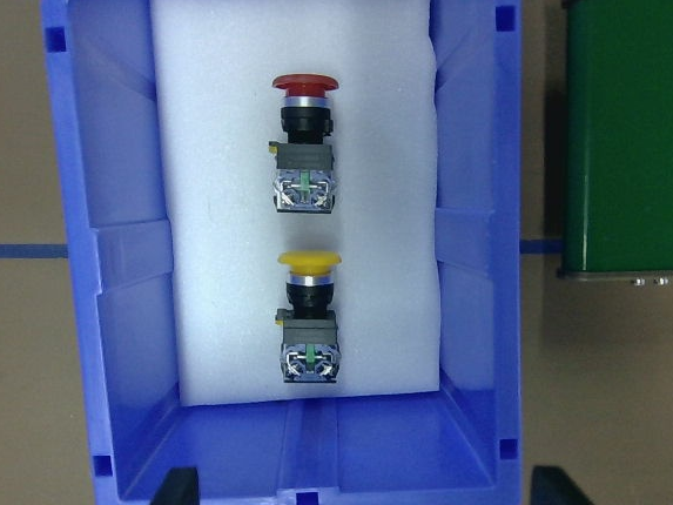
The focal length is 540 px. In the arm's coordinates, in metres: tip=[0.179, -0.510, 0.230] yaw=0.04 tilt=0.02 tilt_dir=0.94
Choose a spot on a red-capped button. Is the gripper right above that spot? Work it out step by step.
Red-capped button: at (296, 85)
Where the gripper would land: (344, 340)
Error right in the picture ≈ -0.026 m
Error up in the picture ≈ 0.153 m
Picture right, in the arm's axes = (cos(yaw), sin(yaw)) = (cos(0.04), sin(0.04)) = (0.999, 0.040)
Picture up, in the arm's axes = (-sin(yaw), cos(yaw)) = (-0.040, 0.999)
Move = error right × picture right + error up × picture up = -0.026 × (0.999, 0.040) + 0.153 × (-0.040, 0.999) = (-0.032, 0.152) m
New position = tip + move = (0.179, -0.510) + (-0.032, 0.152) = (0.147, -0.358) m
Length of the move = √((-0.032)² + 0.152²) = 0.155 m
Lined up (within 0.02 m)? 0.155 ≥ 0.02, so no
